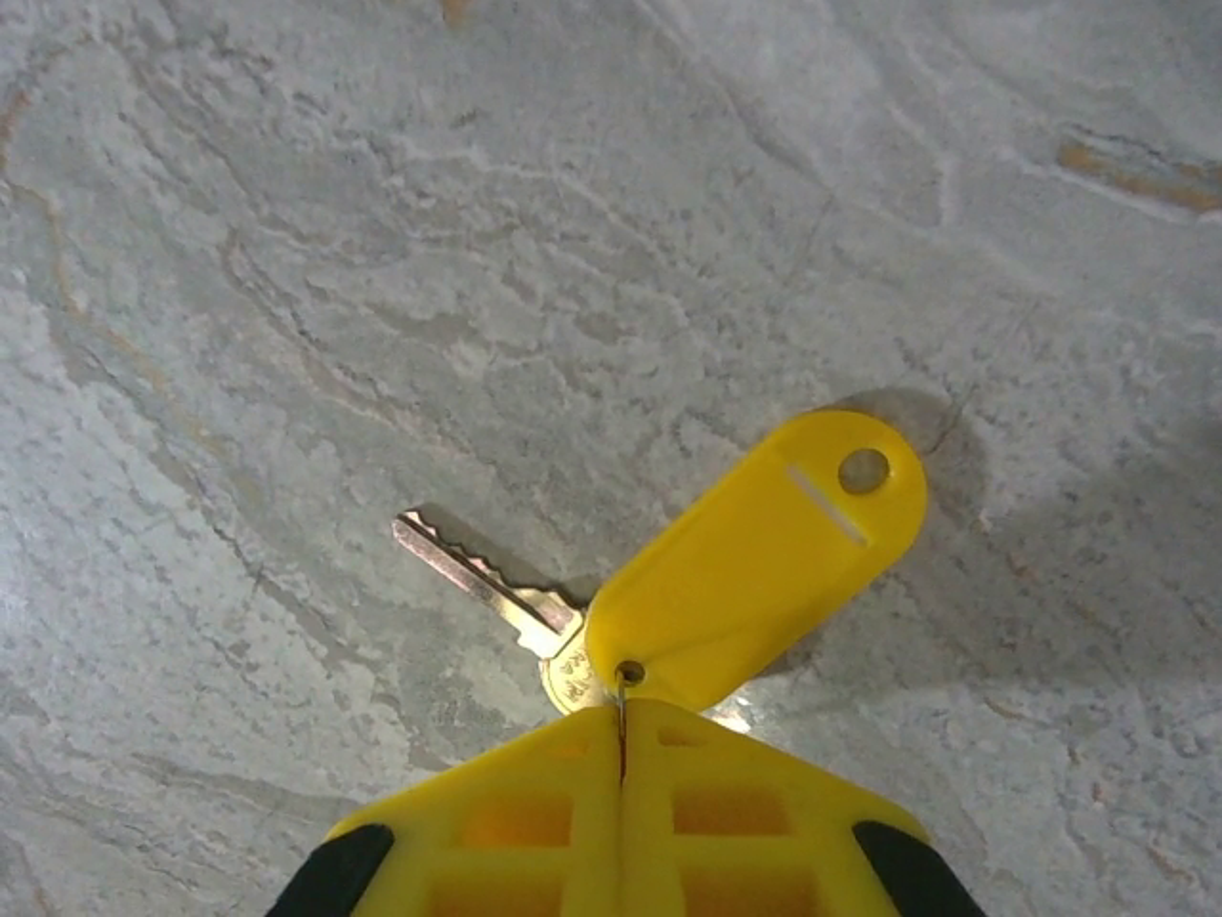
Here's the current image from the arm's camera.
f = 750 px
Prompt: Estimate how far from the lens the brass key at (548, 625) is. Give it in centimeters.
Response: ~10.0 cm.

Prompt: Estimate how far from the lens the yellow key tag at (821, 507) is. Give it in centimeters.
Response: ~8.9 cm.

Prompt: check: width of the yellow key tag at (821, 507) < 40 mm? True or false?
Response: True.

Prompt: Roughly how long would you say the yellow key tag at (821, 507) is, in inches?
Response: ~1.9 in.

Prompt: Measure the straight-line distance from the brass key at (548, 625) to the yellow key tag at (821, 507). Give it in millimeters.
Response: ~39 mm.

